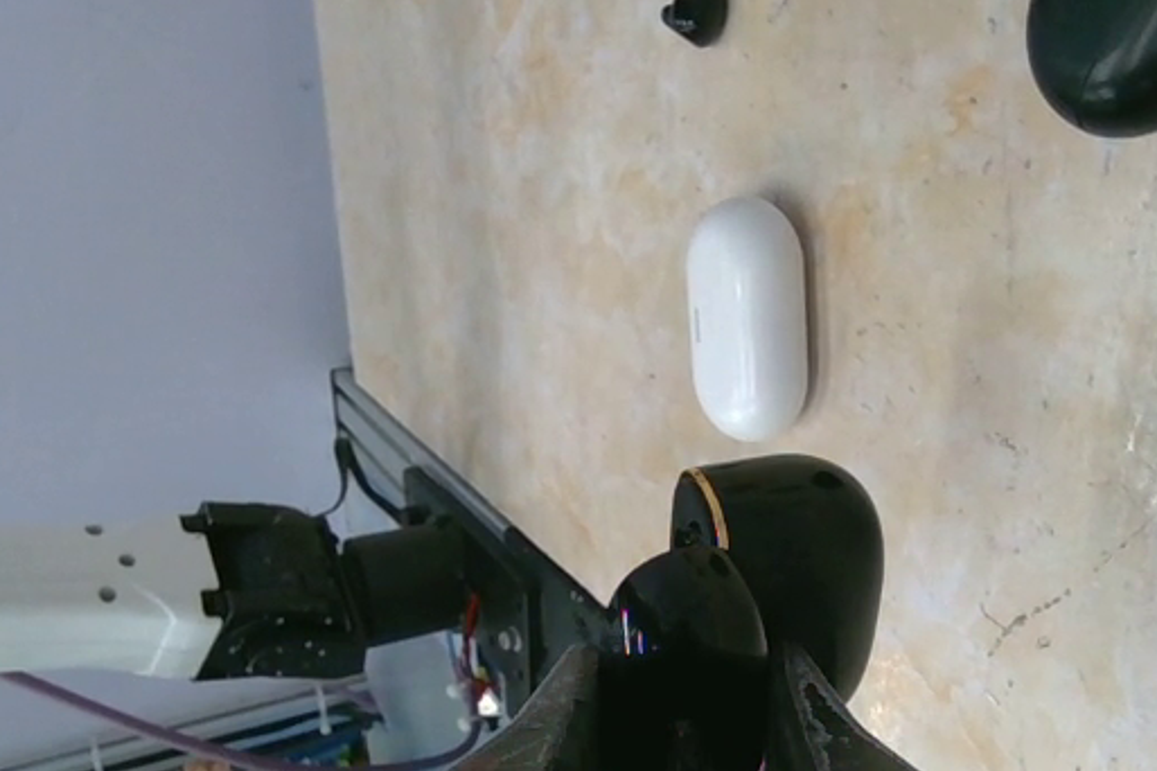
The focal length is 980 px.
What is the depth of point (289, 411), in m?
0.777
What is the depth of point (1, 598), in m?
0.413
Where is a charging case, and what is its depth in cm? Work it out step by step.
Location: (801, 553)
Edges: (714, 465), (876, 615)
Span in the image = sqrt((876 - 714)^2 + (615 - 465)^2) = 221 px
Actual span ≈ 3.3 cm
Depth = focal length * actual span / span in the image = 980 * 3.3 / 221 = 14.6 cm
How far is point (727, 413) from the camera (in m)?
0.276
